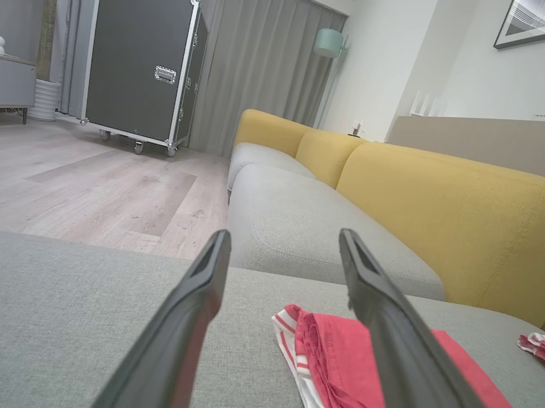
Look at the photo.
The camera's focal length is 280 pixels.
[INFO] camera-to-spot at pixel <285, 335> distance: 0.28 m
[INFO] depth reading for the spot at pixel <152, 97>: 2.31 m
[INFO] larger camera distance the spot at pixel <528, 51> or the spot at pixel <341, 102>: The spot at pixel <341, 102>
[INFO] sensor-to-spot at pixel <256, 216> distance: 0.77 m
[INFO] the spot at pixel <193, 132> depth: 3.49 m
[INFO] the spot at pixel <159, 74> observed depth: 2.27 m
